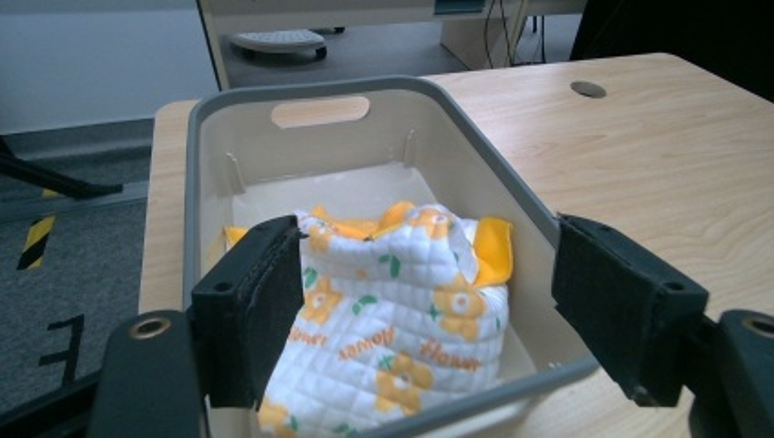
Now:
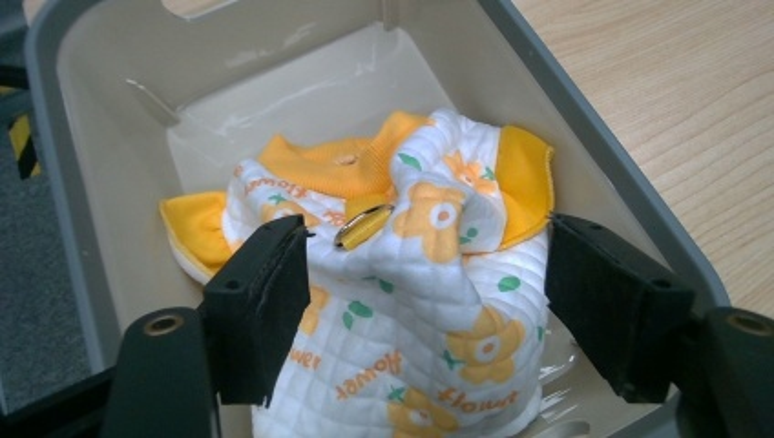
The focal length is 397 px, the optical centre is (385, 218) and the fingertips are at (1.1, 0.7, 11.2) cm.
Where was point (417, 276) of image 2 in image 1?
[420, 247]
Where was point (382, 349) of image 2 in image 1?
[381, 325]
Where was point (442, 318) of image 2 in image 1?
[433, 275]
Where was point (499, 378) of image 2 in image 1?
[466, 336]
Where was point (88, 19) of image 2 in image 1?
[226, 111]
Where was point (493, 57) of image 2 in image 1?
[476, 173]
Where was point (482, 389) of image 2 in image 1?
[454, 342]
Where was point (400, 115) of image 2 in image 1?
[409, 203]
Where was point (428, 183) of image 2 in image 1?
[431, 209]
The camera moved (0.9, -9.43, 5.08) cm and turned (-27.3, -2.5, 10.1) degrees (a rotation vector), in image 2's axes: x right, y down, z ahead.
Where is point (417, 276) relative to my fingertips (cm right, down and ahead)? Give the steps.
In image 1: (420, 247)
Lens distortion: small
Corrected for the turn = (420, 247) rotated by (27.3, 2.5, -10.1) degrees = (429, 40)
Disparity in y = 40 - 276 = -236 px
Pixels from centre = 40 - 218 = -178 px
Depth = (focal length * move down - pixels from centre * move ahead) / disparity = (397 * (-9.43) - (-178) * 5.08) / (-236) = (-3743.71 - (-904.24)) / (-236) = -2839.47 / (-236) = 12.0 cm
Right of the camera = (x - centre x) * depth / focal length = (417 - 385) * 12.0 / 397 = 1.0 cm
Down from the camera = (y - centre y) * depth / focal length = (276 - 218) * 12.0 / 397 = 1.8 cm
Offset = (right, down, depth) - fingertips = (1.0, 1.8, 12.0) - (1.1, 0.7, 11.2) = (-0.1, 1.1, 0.8) cm
Between the fingers? maybe
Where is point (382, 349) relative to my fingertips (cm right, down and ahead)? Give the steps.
In image 1: (381, 325)
Lens distortion: small
Corrected for the turn = (381, 325) rotated by (27.3, 2.5, -10.1) degrees = (400, 130)
Disparity in y = 130 - 349 = -219 px
Pixels from centre = 130 - 218 = -88 px
Depth = (focal length * move down - pixels from centre * move ahead) / disparity = (397 * (-9.43) - (-88) * 5.08) / (-219) = (-3743.71 - (-447.04)) / (-219) = -3296.67 / (-219) = 15.1 cm
Right of the camera = (x - centre x) * depth / focal length = (382 - 385) * 15.1 / 397 = -0.1 cm
Down from the camera = (y - centre y) * depth / focal length = (349 - 218) * 15.1 / 397 = 5.0 cm
Offset = (right, down, depth) - fingertips = (-0.1, 5.0, 15.1) - (1.1, 0.7, 11.2) = (-1.2, 4.3, 3.9) cm
Between the fingers? no
